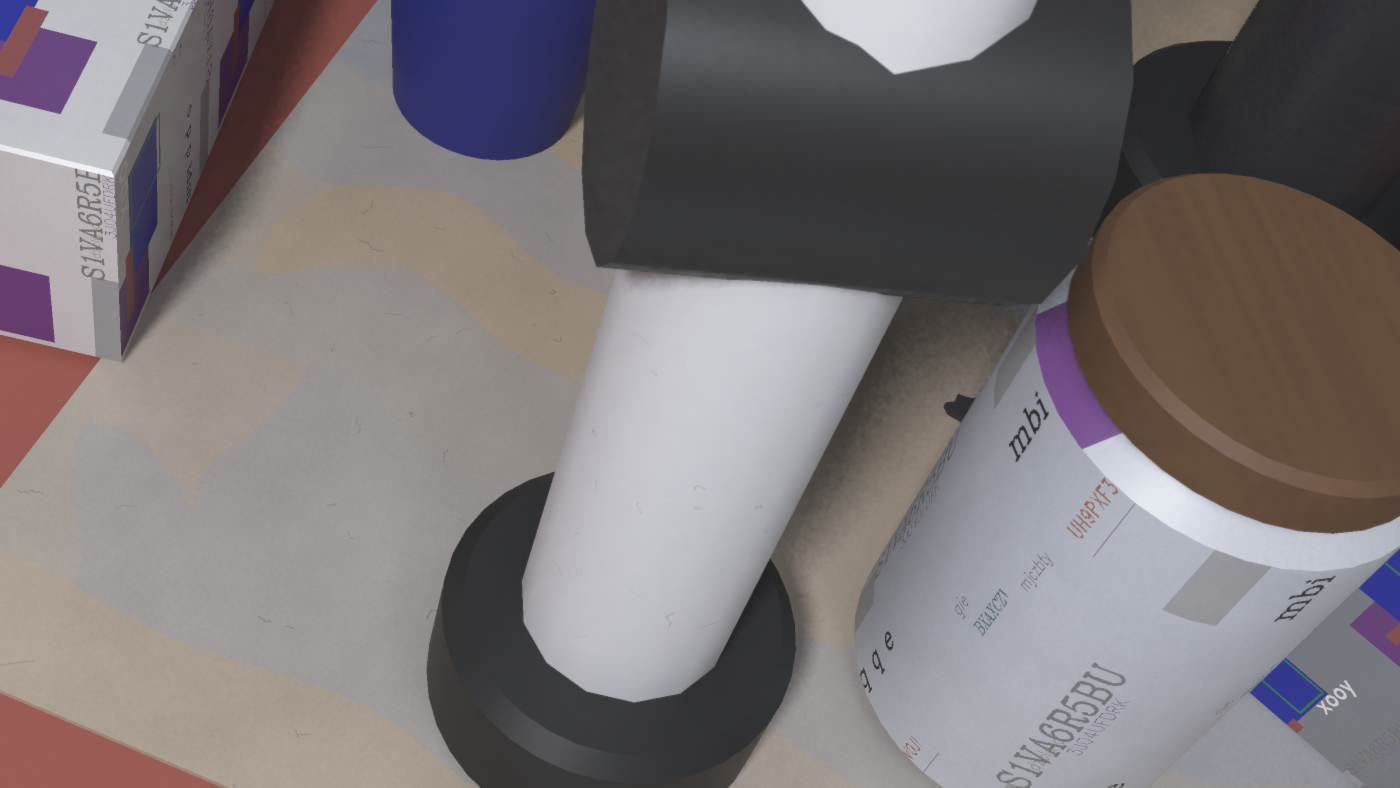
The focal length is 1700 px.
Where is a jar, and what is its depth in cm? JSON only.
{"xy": [1146, 494], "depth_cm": 29.3}
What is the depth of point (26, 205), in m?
0.359
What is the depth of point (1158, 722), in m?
0.338
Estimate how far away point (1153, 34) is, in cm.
57.8
